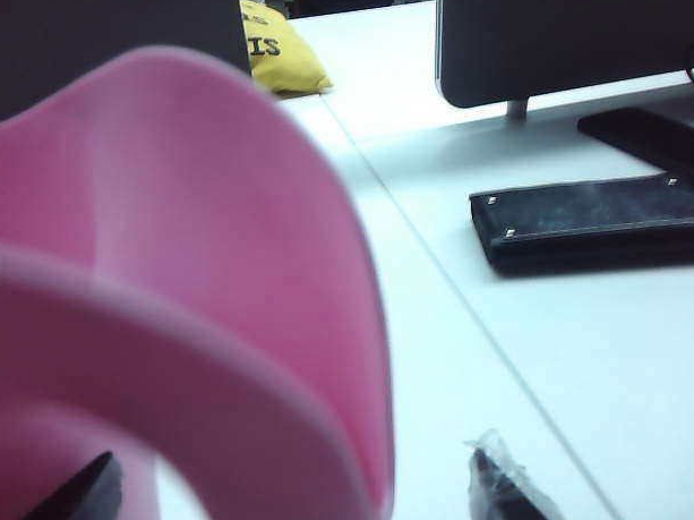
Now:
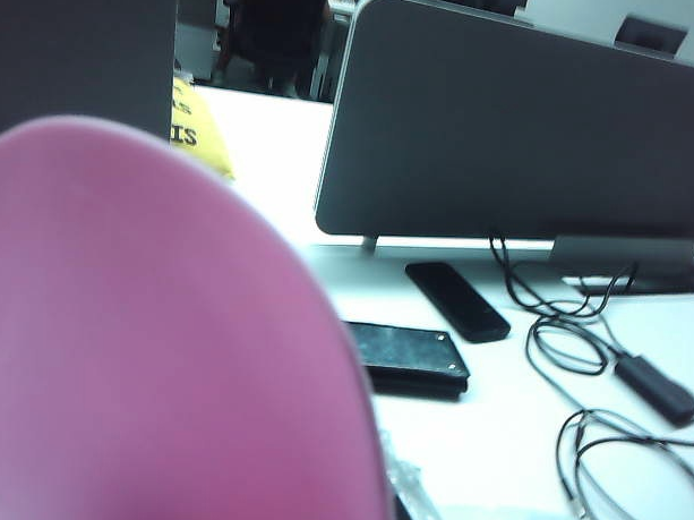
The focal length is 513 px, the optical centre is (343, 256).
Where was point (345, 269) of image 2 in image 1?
[495, 142]
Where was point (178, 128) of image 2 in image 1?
[256, 40]
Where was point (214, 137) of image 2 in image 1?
[298, 44]
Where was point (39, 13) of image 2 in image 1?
out of view
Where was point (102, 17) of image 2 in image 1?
out of view
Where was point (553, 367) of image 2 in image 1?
out of view
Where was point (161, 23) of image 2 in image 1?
out of view
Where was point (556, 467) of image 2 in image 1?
out of view
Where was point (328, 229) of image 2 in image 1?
[461, 102]
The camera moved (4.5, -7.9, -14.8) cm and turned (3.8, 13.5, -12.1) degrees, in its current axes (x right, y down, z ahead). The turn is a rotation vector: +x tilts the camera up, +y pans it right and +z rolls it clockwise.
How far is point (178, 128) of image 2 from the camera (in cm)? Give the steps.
Same point in image 1: (256, 40)
Lens distortion: small
With the camera's turn undone = (256, 40) rotated by (-3.8, -13.5, 12.1) degrees = (176, 41)
Disparity in y = 41 - 128 = -87 px
Pixels from centre = 41 - 256 = -215 px
Depth = (focal length * move down - pixels from centre * move ahead) / disparity = (513 * (-7.9) - (-215) * (-14.8)) / (-87) = (-4052.7 - 3182) / (-87) = -7234.7 / (-87) = 83.2 cm
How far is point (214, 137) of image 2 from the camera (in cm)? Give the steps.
Same point in image 1: (298, 44)
Lens distortion: small
With the camera's turn undone = (298, 44) rotated by (-3.8, -13.5, 12.1) degrees = (219, 58)
Disparity in y = 58 - 137 = -79 px
Pixels from centre = 58 - 256 = -198 px
Depth = (focal length * move down - pixels from centre * move ahead) / disparity = (513 * (-7.9) - (-198) * (-14.8)) / (-79) = (-4052.7 - 2930.4) / (-79) = -6983.1 / (-79) = 88.4 cm
